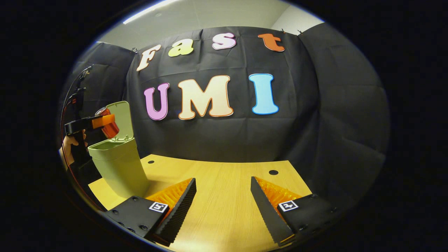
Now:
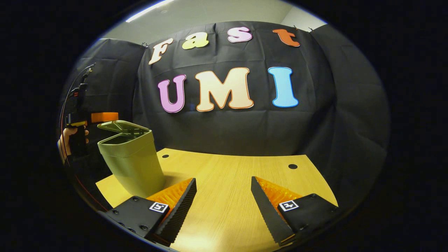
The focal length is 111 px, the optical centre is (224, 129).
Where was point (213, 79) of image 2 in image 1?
[195, 88]
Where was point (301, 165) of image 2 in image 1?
[282, 170]
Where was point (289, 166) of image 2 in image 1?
[269, 172]
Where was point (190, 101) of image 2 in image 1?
[173, 109]
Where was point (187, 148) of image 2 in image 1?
[171, 154]
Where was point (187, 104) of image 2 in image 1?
[170, 112]
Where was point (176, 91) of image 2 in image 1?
[160, 99]
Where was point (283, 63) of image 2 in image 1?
[265, 69]
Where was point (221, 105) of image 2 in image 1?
[202, 114]
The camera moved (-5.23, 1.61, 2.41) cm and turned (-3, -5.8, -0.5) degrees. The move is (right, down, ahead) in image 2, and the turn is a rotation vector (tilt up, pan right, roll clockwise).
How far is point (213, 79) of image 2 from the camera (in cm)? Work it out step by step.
Match in image 1: (195, 88)
Lens distortion: too large to triangulate
Depth by eye ≈ 65.9 cm
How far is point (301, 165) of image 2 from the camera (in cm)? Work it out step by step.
Match in image 1: (282, 170)
Lens distortion: too large to triangulate
Depth by eye ≈ 50.8 cm
